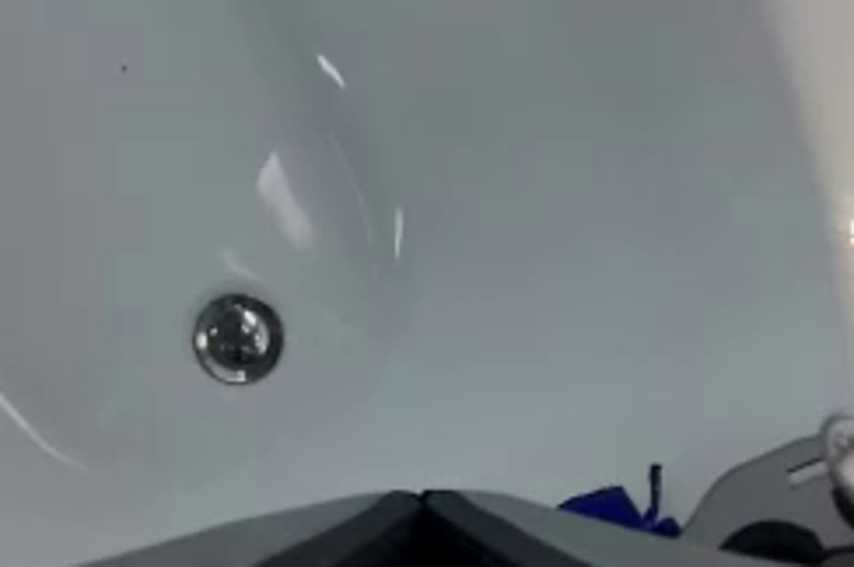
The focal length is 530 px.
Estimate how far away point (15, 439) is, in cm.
32.1
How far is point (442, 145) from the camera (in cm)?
38.2
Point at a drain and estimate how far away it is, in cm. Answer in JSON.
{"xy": [229, 337], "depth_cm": 37.4}
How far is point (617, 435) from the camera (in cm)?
34.4
